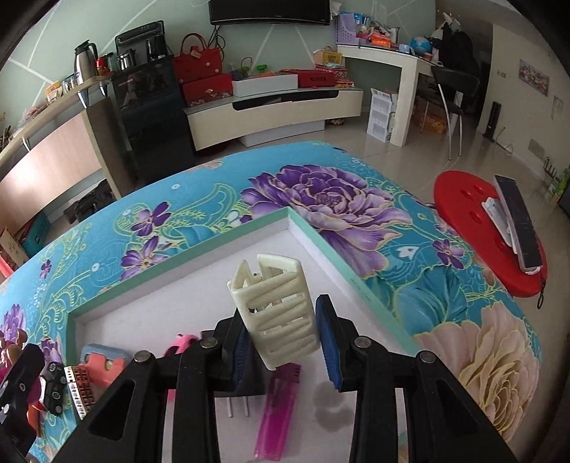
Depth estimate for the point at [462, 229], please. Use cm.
Maybe 24.7cm.
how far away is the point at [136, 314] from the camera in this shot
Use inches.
The point at [136, 314] sits about 7.2in away.
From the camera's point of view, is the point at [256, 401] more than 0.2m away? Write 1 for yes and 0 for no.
0
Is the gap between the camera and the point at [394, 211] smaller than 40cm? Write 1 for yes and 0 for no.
1
